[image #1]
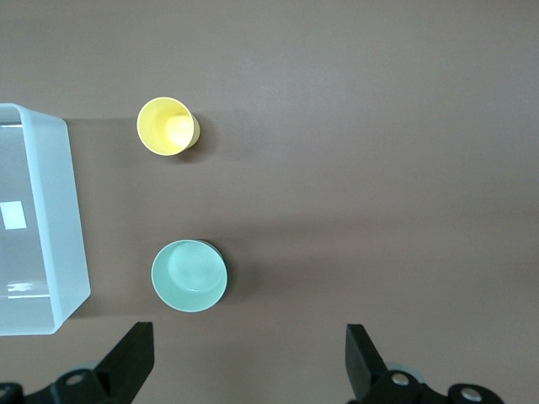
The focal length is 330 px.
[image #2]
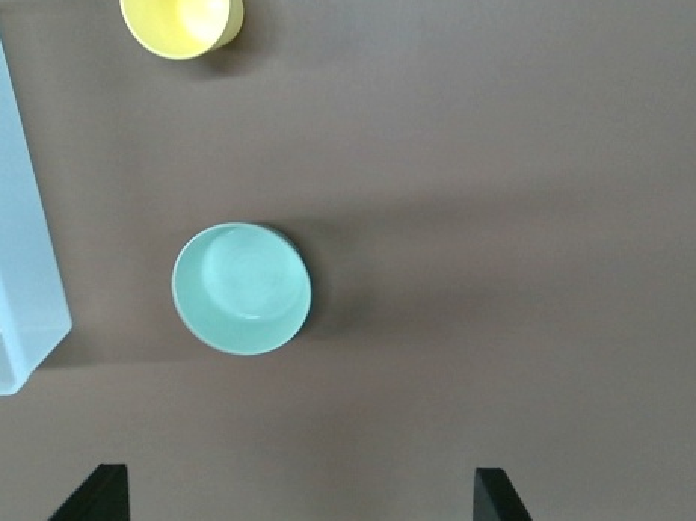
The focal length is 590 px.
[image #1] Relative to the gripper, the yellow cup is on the left.
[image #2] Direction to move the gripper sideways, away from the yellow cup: right.
